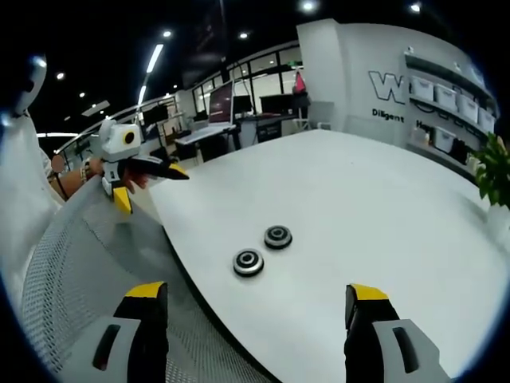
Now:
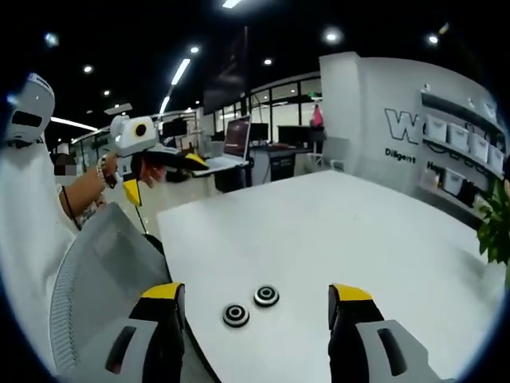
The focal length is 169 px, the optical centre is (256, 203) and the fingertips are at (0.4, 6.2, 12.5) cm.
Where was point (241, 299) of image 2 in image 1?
[251, 244]
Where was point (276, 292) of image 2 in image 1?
[288, 232]
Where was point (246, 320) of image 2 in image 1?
[259, 267]
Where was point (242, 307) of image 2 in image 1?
[254, 252]
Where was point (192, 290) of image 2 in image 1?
[193, 252]
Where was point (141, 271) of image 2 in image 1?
[136, 234]
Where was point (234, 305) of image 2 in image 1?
[245, 251]
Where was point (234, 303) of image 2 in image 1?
[244, 249]
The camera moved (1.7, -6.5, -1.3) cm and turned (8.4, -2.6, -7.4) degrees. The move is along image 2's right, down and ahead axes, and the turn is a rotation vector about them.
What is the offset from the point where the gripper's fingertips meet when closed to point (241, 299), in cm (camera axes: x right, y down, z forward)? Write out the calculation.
Same point in image 1: (251, 244)
Lens distortion: too large to triangulate
Depth: about 26.9 cm
Right of the camera: about -2.7 cm
Down from the camera: about 17.4 cm
From the fingertips = (right, down, depth) - fingertips = (-2.7, 17.4, 26.9) - (0.4, 6.2, 12.5) = (-3.1, 11.2, 14.4) cm
If I closed now, would that point be between the fingertips? no
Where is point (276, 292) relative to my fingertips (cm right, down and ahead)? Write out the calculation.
Same point in image 1: (288, 232)
Lens distortion: too large to triangulate
Depth: about 26.3 cm
Right of the camera: about 3.5 cm
Down from the camera: about 15.5 cm
From the fingertips = (right, down, depth) - fingertips = (3.5, 15.5, 26.3) - (0.4, 6.2, 12.5) = (3.1, 9.3, 13.8) cm
If I closed now, would that point be between the fingertips? no
